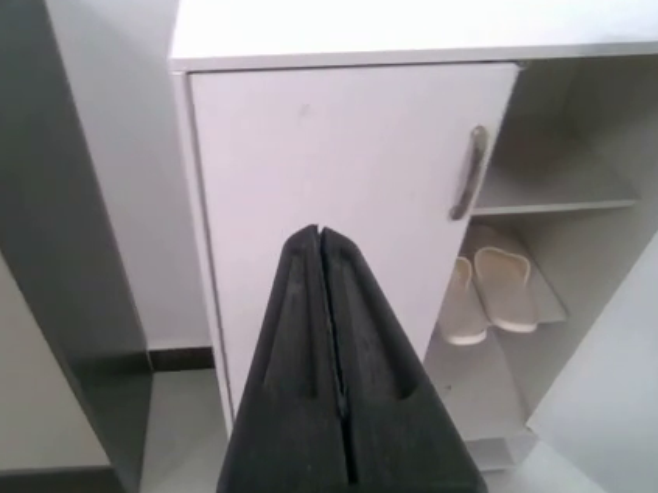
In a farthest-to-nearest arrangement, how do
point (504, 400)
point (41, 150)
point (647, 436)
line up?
1. point (504, 400)
2. point (647, 436)
3. point (41, 150)

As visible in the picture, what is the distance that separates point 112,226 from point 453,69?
0.550m

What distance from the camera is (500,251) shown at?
0.714m

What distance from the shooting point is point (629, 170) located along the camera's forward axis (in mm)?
577

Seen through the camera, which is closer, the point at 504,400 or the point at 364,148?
the point at 364,148

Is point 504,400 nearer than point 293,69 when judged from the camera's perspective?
No

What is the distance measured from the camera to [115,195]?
691 mm

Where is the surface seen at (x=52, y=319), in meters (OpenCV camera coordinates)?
(-0.290, 0.076, 0.501)

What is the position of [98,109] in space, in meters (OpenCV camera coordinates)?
(-0.287, -0.171, 0.611)

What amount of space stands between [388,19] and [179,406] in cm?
74.0

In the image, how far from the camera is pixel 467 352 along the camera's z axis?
0.858 m

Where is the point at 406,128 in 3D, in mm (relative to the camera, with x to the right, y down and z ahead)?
(57, -88, 391)

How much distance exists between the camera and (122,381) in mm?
732

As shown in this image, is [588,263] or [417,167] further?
[588,263]

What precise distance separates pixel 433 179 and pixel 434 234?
0.059m

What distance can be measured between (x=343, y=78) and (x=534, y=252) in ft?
1.675

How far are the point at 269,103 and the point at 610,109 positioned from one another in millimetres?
436

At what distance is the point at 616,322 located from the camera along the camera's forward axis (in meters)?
0.601

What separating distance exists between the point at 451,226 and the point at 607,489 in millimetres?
496

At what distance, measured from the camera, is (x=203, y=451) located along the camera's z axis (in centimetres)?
82.9

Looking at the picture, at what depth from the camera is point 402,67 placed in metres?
0.361

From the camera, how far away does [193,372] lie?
36.85 inches

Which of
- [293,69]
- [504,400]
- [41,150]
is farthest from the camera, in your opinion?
[504,400]
